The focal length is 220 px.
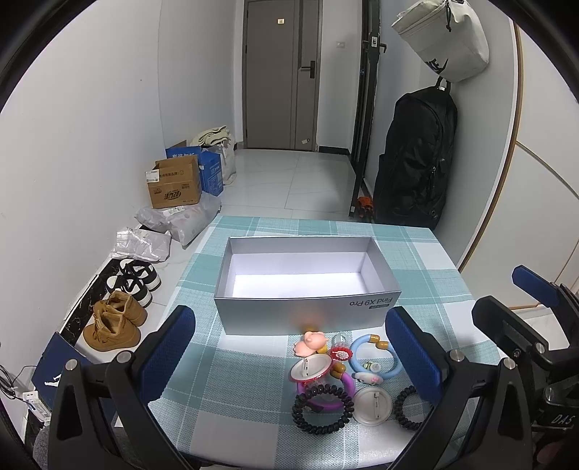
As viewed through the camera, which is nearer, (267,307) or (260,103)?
(267,307)

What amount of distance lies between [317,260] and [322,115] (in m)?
2.363

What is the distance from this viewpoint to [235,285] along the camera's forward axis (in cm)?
28.4

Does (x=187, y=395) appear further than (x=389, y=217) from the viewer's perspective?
No

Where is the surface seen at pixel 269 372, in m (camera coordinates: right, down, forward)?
(-0.019, 0.124, 0.193)

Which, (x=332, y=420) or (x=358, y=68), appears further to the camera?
(x=358, y=68)

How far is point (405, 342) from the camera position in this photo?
8.3cm

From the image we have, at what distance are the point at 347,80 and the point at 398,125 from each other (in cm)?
195.7

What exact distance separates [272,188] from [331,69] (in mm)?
1580

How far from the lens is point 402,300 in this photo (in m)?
0.267

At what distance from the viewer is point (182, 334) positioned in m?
0.087

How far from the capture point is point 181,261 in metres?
0.924

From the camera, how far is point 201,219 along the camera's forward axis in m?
1.065

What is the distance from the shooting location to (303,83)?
6.282 feet

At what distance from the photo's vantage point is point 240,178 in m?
1.687

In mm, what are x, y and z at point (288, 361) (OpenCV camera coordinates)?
(-1, 116, 205)

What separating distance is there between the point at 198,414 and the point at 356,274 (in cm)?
26.3

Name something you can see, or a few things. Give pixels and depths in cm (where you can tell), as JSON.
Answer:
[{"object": "box", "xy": [304, 311], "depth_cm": 20.4}, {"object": "tabletop", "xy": [232, 398], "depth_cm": 16.8}, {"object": "black coil tie", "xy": [324, 409]}]
